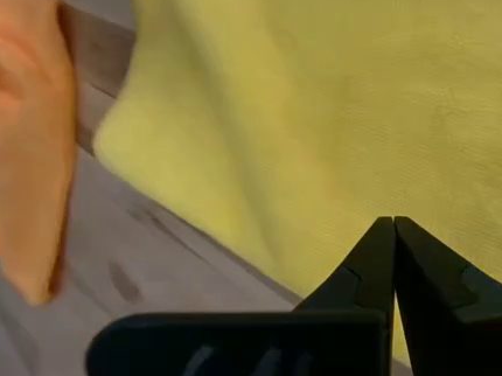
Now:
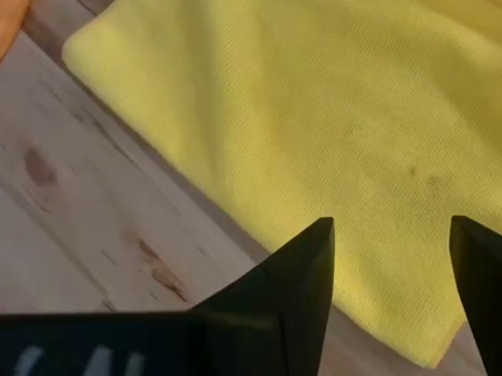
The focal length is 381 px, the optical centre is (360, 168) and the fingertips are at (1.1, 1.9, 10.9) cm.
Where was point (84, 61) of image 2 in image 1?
[114, 151]
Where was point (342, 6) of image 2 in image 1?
out of view
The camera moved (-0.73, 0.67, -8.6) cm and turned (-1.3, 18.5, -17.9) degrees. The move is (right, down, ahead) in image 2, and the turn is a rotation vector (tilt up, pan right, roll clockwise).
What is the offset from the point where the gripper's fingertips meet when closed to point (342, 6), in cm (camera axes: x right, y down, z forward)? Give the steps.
Match in image 1: out of view, so can't triangulate
Depth ~ 22.5 cm
Right of the camera = (x - centre x) * depth / focal length = (342 - 360) * 22.5 / 381 = -1.1 cm
Down from the camera = (y - centre y) * depth / focal length = (6 - 168) * 22.5 / 381 = -9.6 cm
From the fingertips = (right, down, depth) - fingertips = (-1.1, -9.6, 22.5) - (1.1, 1.9, 10.9) = (-2.2, -11.5, 11.6) cm
Between the fingers? no
